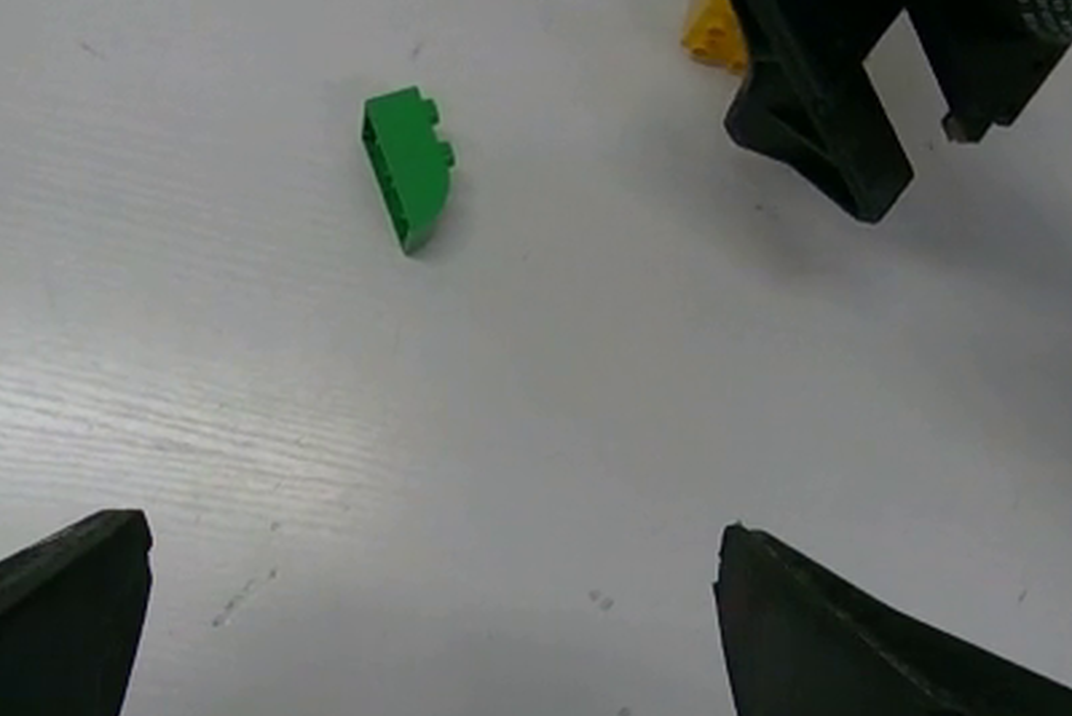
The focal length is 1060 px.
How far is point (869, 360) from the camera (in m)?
0.399
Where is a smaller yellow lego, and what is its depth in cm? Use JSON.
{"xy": [716, 44], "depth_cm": 39.4}
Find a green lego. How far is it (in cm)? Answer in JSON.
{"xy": [411, 162], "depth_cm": 35.2}
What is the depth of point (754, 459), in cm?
38.8
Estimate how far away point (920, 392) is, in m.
0.400
